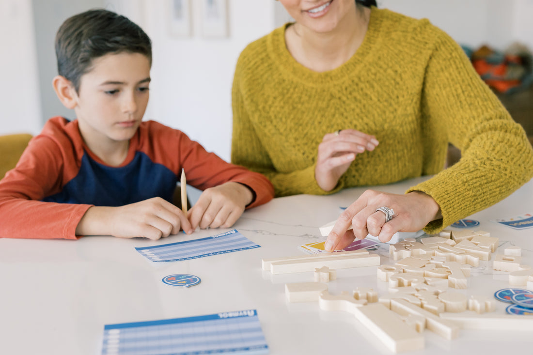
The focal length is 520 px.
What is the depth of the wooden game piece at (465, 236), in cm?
96.5
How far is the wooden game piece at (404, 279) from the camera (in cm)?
75.8
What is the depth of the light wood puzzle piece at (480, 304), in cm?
66.9
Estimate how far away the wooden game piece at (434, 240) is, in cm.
93.7
